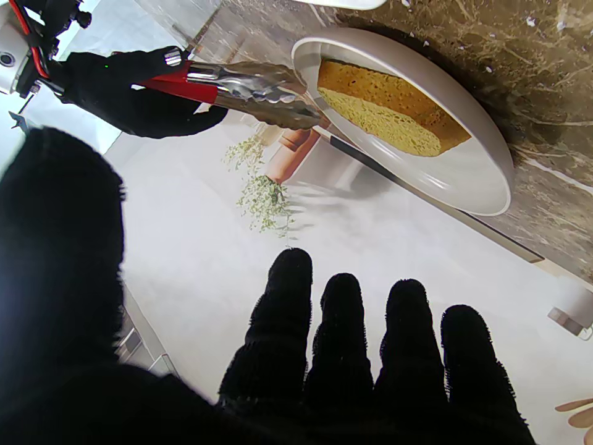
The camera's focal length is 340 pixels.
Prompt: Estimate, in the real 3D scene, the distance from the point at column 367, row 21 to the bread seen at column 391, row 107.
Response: 6.6 centimeters

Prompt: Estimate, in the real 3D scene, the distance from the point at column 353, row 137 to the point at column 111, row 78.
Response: 27.7 centimeters

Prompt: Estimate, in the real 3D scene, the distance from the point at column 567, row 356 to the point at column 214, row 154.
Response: 90.3 centimeters

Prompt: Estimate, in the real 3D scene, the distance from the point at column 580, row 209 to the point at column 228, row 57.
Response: 61.0 centimeters

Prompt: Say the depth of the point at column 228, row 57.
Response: 65.3 centimeters

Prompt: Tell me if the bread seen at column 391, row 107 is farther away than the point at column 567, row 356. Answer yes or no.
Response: no

